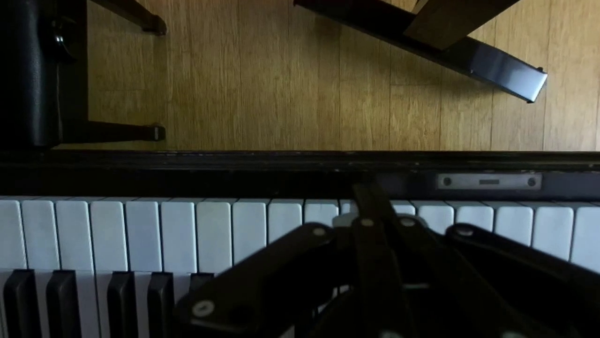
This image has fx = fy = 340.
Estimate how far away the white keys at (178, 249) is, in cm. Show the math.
Actual size ≈ 2.2 cm
Edges: (163, 250), (195, 249)
Size in pixels = √((195 − 163)² + (250 − 249)²) = 32 px
Distance from the camera = focal length × actual size ÷ size in pixels = 340 × 2.2 ÷ 32 = 23.4 cm
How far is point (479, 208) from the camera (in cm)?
21.1
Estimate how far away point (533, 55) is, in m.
0.90
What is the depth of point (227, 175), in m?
0.24
